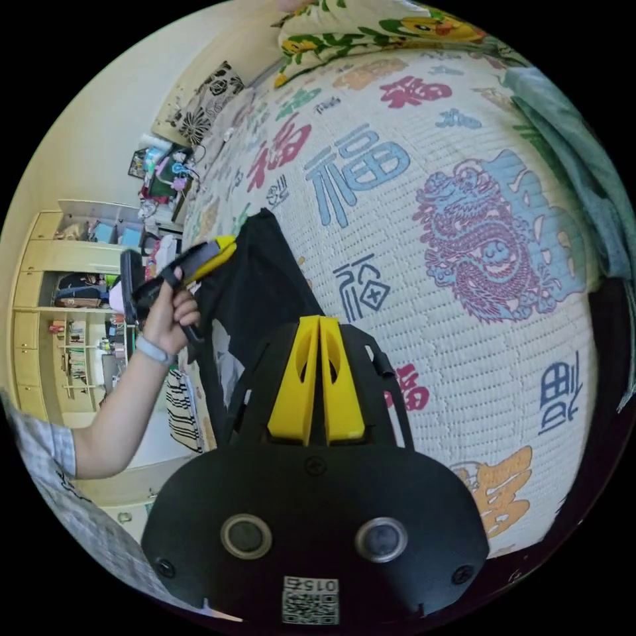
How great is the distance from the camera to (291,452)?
47 millimetres

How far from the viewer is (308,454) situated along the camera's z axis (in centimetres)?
4.7

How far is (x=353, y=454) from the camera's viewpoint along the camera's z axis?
1.85 inches

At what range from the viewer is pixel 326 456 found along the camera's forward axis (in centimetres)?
4.7

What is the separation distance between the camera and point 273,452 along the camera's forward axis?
0.047 metres

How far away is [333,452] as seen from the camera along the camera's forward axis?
48 millimetres
